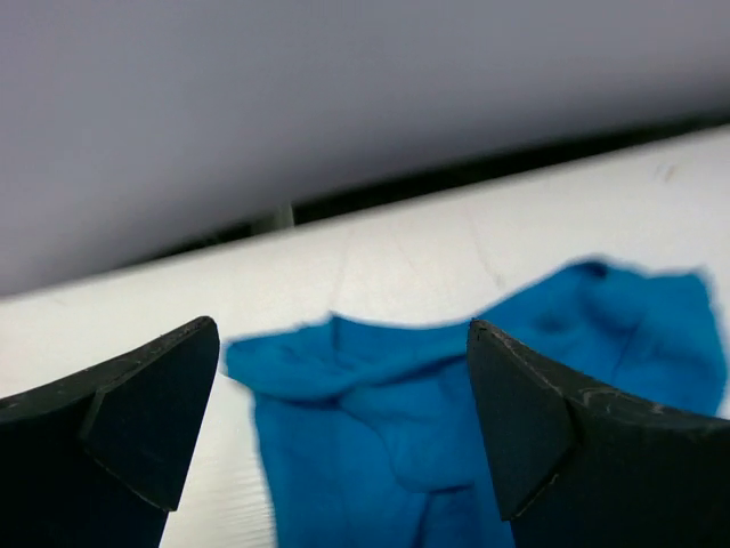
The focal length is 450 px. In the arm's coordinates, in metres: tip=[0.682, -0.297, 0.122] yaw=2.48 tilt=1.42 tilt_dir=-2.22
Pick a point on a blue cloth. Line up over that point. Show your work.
Blue cloth: pixel (373, 457)
Where the gripper would land: (358, 385)
Error right in the picture ~ 0.005 m
Error up in the picture ~ -0.028 m
Picture right, in the arm's axes = (cos(yaw), sin(yaw)) = (cos(2.48), sin(2.48)) = (-0.789, 0.614)
Picture up, in the arm's axes = (-sin(yaw), cos(yaw)) = (-0.614, -0.789)
Move = error right * picture right + error up * picture up = 0.005 * (-0.789, 0.614) + (-0.028) * (-0.614, -0.789) = (0.013, 0.025) m
Goal = tip + move = (0.682, -0.297) + (0.013, 0.025) = (0.695, -0.272) m
Length of the move = sqrt(0.013**2 + 0.025**2) = 0.028 m
Lined up before moving (within 0.02 m)? 0.028 >= 0.02, so no
